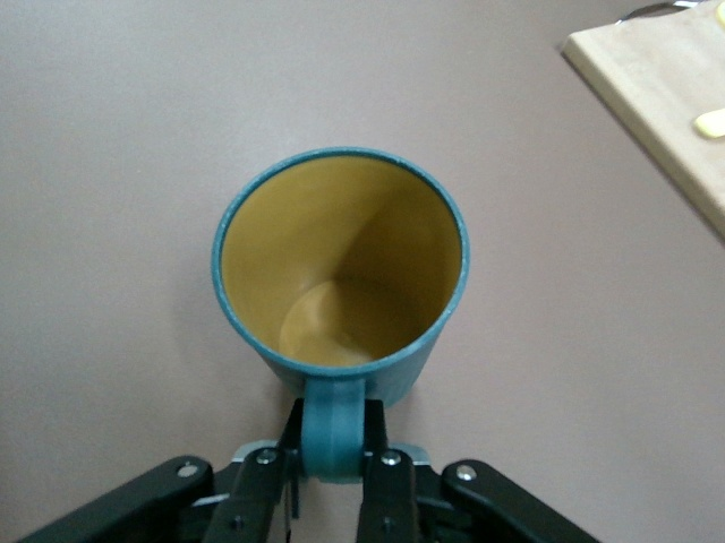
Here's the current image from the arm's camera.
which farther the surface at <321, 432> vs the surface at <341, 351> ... surface at <341, 351>
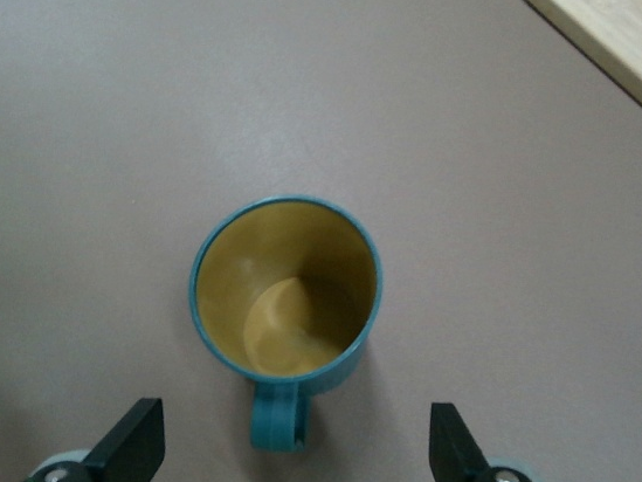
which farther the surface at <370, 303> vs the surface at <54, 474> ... surface at <370, 303>
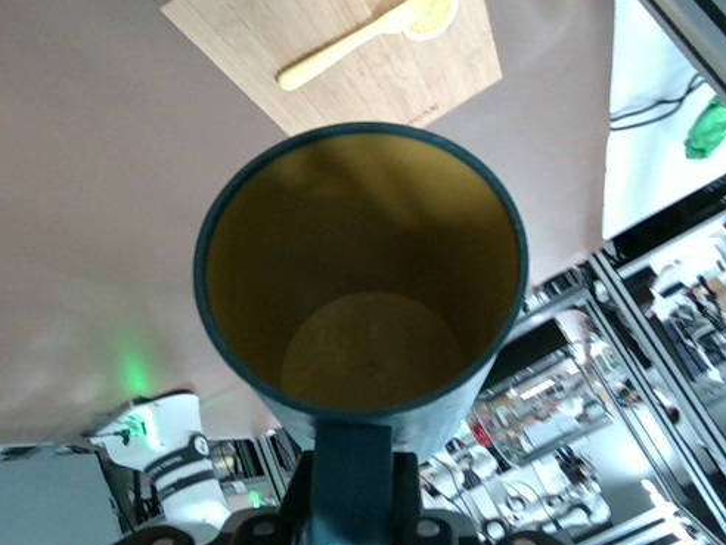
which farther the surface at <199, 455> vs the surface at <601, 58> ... surface at <199, 455>
